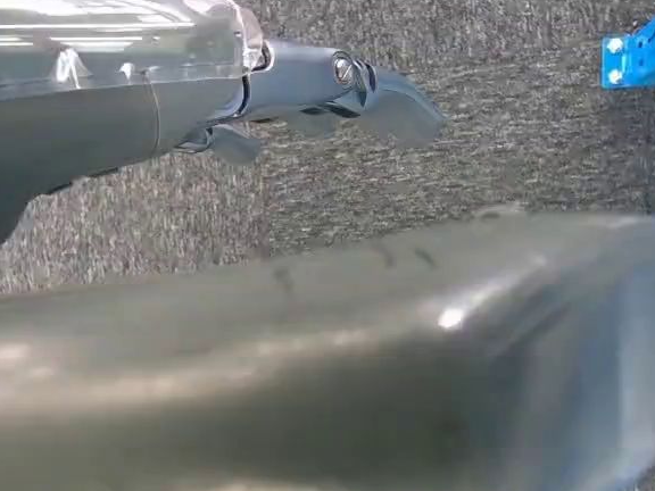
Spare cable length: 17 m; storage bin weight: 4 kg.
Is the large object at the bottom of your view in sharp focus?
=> No, it looks blurry, with a bright highlight on its surface.
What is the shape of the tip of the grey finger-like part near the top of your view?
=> It is rounded and curves downward.
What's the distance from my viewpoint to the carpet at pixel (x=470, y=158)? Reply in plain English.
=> Close to 65.8 cm.
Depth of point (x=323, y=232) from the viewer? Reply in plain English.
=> I'd say 69.0 cm.
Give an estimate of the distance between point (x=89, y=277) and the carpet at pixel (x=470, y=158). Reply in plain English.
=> Estimated: 59.3 cm.
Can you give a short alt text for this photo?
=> Grey robot hand parts above a carpeted floor
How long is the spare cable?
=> The spare cable is 17 m long.
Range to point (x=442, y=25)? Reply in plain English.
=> It's 65.4 cm away.
